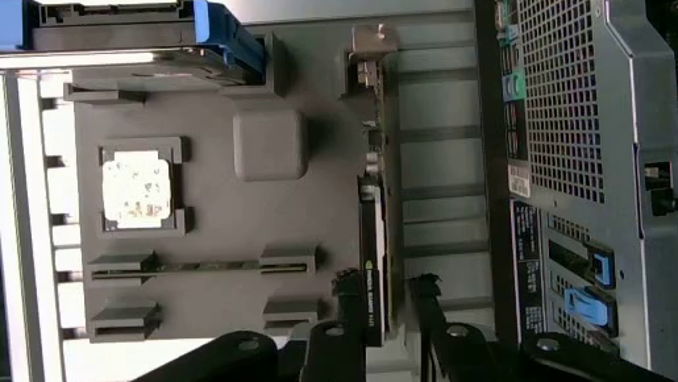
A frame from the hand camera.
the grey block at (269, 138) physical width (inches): 1.1
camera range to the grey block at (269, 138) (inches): 8.3
